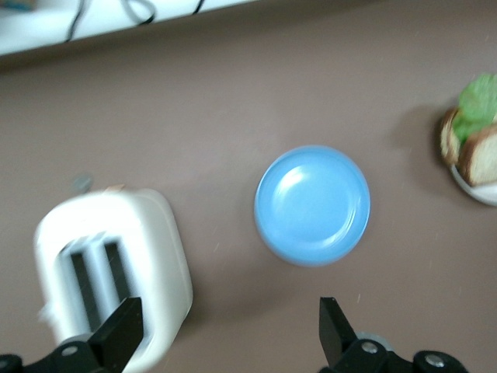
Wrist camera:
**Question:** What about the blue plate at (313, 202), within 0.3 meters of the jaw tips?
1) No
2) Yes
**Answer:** 1

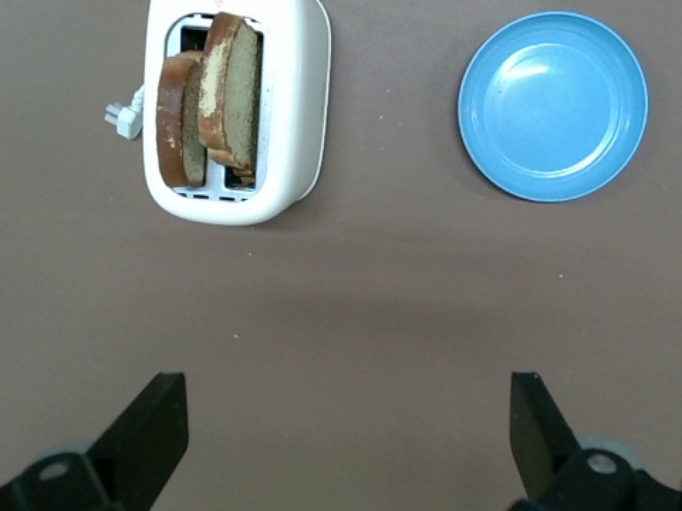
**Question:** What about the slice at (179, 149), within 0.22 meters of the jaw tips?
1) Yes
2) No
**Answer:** 2

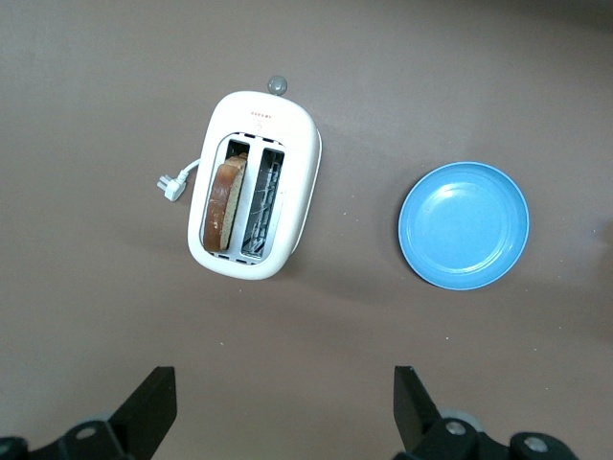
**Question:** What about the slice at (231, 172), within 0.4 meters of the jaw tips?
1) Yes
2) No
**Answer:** 1

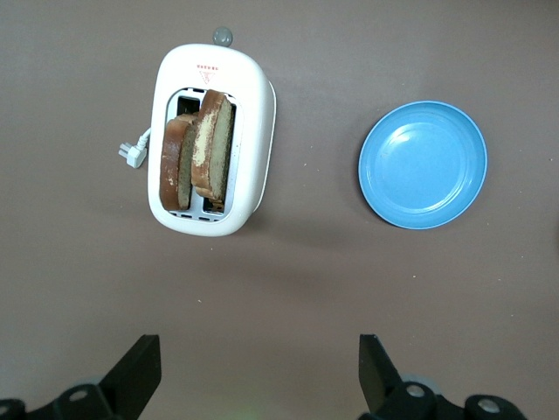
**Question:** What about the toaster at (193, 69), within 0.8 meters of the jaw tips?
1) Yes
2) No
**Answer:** 1

